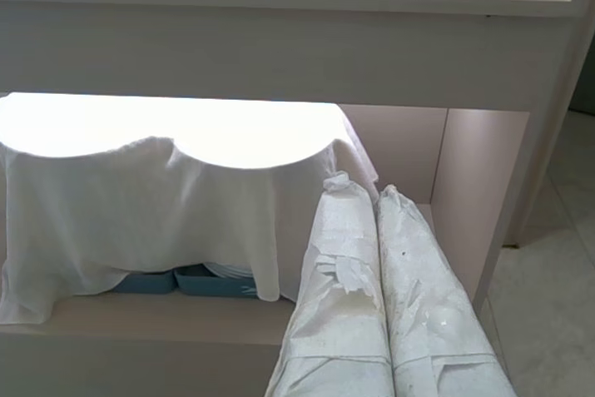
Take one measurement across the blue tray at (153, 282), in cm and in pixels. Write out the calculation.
Actual span ≈ 9.5 cm
Edges: (116, 285), (176, 281)
Span in the image = √((176 − 116)² + (285 − 281)²) = 60 px
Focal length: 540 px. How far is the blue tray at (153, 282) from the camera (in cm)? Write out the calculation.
Depth = focal length × actual span / span in the image = 540 × 9.5 / 60 = 85.5 cm
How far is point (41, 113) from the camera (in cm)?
78.7
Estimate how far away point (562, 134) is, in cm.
196.5
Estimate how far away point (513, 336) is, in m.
1.32
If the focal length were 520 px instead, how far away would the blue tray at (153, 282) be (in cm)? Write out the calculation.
Depth = focal length × actual span / span in the image = 520 × 9.5 / 60 = 82.3 cm
